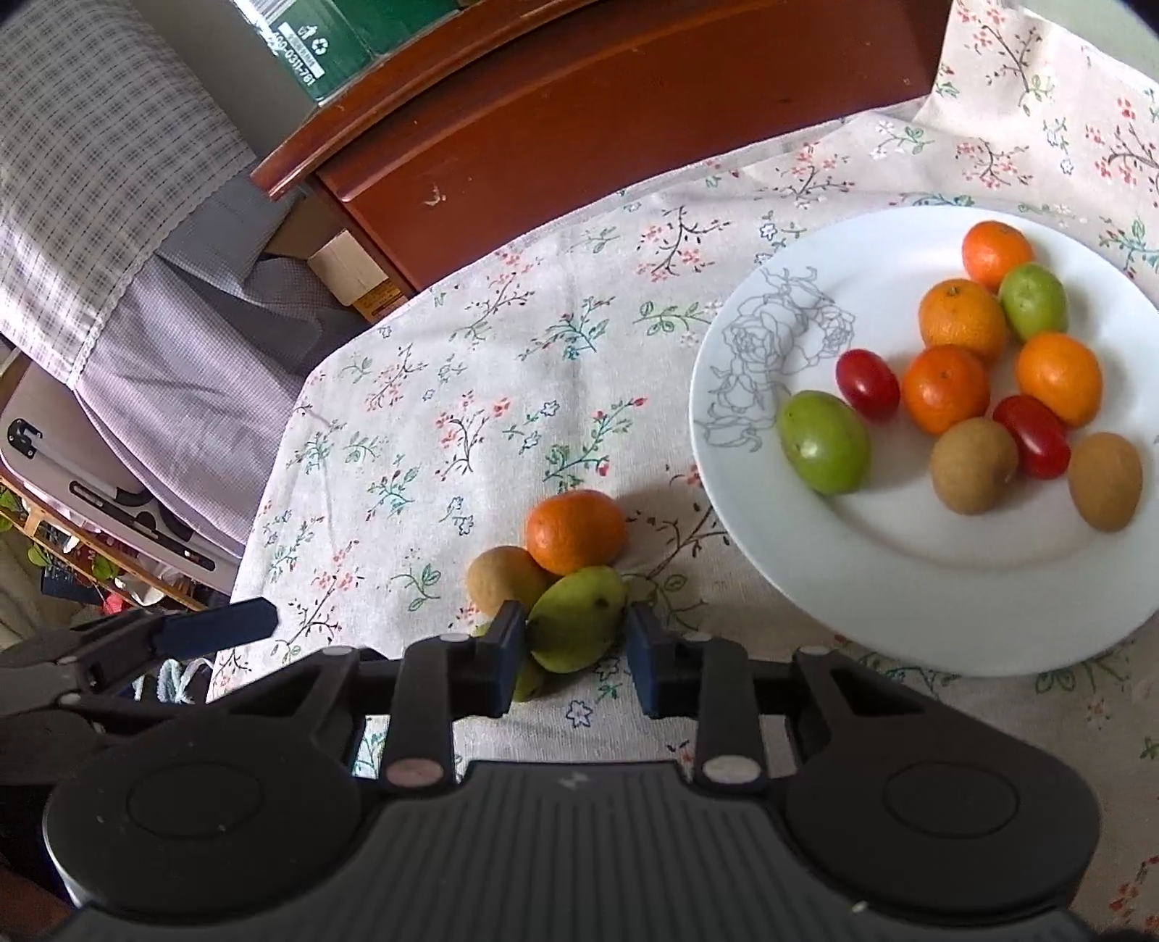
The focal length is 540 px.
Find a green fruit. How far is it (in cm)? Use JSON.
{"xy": [575, 617], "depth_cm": 14.1}
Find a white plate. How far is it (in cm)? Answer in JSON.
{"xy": [905, 580], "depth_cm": 12.8}
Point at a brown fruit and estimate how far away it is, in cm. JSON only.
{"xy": [503, 580], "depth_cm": 18.1}
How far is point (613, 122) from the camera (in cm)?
26.9
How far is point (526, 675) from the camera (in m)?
0.17
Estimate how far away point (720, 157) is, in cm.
28.1
